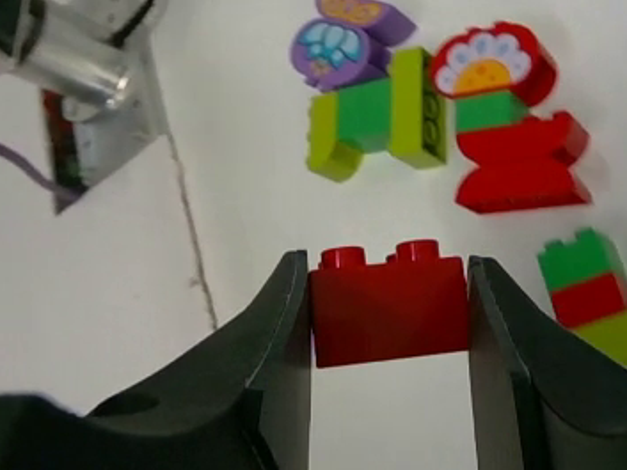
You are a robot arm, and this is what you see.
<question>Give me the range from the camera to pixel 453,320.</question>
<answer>13.9 centimeters.</answer>
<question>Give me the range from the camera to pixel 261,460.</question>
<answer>8.7 centimeters.</answer>
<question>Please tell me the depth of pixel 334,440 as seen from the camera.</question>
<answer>40.5 centimeters.</answer>
